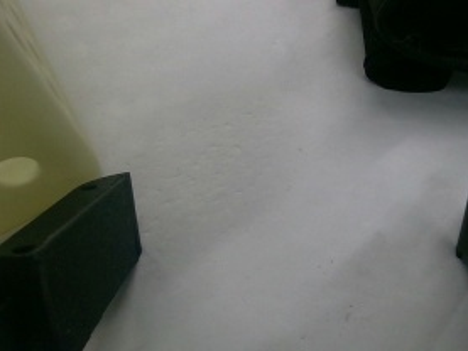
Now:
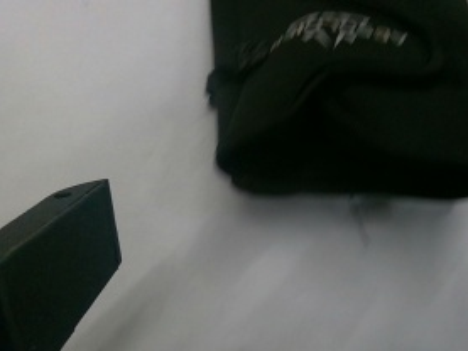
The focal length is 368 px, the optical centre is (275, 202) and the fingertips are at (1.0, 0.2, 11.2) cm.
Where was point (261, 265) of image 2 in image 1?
[399, 158]
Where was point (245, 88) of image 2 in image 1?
out of view
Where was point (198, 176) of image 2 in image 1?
[326, 65]
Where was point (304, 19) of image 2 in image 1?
out of view
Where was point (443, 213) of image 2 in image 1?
out of view
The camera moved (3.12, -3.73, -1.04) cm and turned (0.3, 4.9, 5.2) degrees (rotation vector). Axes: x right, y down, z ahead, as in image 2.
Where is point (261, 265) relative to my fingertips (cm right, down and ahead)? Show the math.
In image 1: (399, 158)
Lens distortion: small
With the camera's turn undone = (399, 158) rotated by (-0.3, -4.9, -5.2) degrees = (361, 152)
Disparity in y = 152 - 265 = -113 px
Pixels from centre = 152 - 202 = -50 px
Depth = (focal length × move down - pixels from centre × move ahead) / disparity = (368 × (-3.73) - (-50) × (-1.04)) / (-113) = (-1372.64 - 52) / (-113) = -1424.64 / (-113) = 12.6 cm
Right of the camera = (x - centre x) × depth / focal length = (261 - 275) × 12.6 / 368 = -0.5 cm
Down from the camera = (y - centre y) × depth / focal length = (265 - 202) × 12.6 / 368 = 2.2 cm
From the fingertips = (right, down, depth) - fingertips = (-0.5, 2.2, 12.6) - (1.0, 0.2, 11.2) = (-1.5, 2.0, 1.4) cm
Between the fingers? no
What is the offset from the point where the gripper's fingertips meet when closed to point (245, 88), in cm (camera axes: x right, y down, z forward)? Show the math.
In image 1: out of view, so can't triangulate
Depth by eye ≈ 12.1 cm
Right of the camera = (x - centre x) × depth / focal length = (245 - 275) × 12.1 / 368 = -1.0 cm
Down from the camera = (y - centre y) × depth / focal length = (88 - 202) × 12.1 / 368 = -3.7 cm
From the fingertips = (right, down, depth) - fingertips = (-1.0, -3.7, 12.1) - (1.0, 0.2, 11.2) = (-2.0, -3.9, 0.9) cm
Between the fingers? no
